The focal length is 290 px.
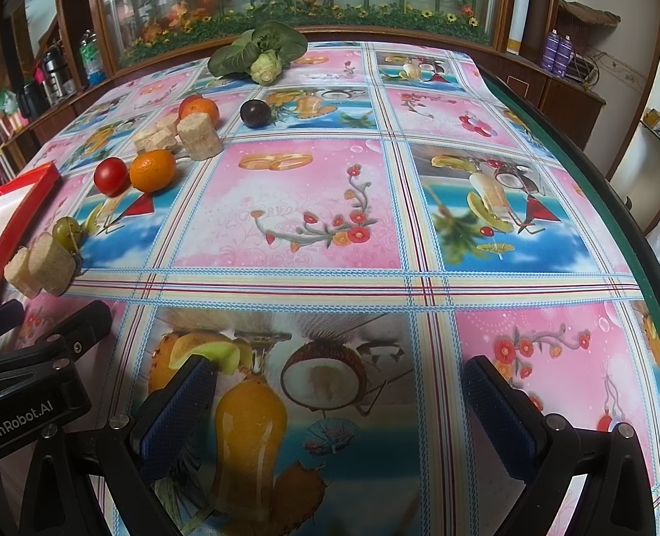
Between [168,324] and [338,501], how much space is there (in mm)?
106

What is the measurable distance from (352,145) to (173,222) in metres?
0.139

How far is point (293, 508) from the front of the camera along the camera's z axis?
0.077m

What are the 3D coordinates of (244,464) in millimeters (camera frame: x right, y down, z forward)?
(-32, 71, 87)

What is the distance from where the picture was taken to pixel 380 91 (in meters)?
0.292

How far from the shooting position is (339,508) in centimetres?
7.7

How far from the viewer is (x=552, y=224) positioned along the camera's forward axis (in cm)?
16.0

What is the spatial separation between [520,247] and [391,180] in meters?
0.092

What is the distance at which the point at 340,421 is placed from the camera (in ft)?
0.321

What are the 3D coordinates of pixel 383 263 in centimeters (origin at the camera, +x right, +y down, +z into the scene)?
(2.6, -0.2, 14.2)

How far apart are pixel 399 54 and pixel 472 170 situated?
1.037ft

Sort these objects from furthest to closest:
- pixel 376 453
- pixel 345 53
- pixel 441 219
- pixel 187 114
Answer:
pixel 345 53 → pixel 187 114 → pixel 441 219 → pixel 376 453

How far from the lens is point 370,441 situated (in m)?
0.093

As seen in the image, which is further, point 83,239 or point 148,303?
point 83,239

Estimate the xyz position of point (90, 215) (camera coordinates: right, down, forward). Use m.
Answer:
(-0.195, -0.044, 0.178)

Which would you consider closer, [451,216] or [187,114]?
[451,216]

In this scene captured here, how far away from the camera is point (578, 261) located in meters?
0.140

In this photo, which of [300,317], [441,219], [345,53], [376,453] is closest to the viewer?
[376,453]

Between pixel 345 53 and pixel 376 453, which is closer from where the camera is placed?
pixel 376 453

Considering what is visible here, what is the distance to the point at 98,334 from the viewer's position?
10.5cm

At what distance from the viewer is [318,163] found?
0.639 ft

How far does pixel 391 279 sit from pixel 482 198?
0.098 metres

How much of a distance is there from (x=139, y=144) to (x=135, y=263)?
5.46 inches
